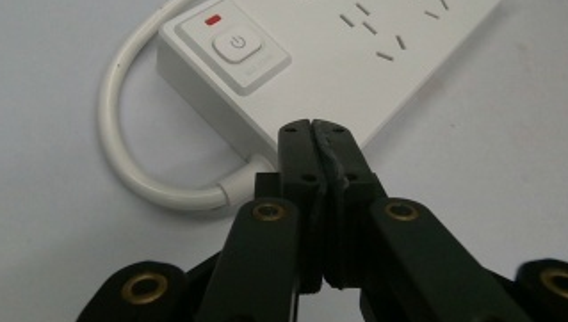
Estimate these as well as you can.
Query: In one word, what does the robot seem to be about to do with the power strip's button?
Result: Pressing
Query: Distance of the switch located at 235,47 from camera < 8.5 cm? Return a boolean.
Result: False
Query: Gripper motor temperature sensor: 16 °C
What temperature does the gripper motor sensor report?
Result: The gripper motor sensor reports 16 °C.
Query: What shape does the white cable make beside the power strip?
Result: The cable bends in a rounded, U-like curve.
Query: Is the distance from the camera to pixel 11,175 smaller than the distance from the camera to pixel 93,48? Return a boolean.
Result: True
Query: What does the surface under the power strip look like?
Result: A plain, pale grey surface
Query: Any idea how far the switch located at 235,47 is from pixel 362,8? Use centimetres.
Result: The distance is about 6.8 cm.
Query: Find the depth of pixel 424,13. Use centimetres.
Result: Around 18.5 cm.
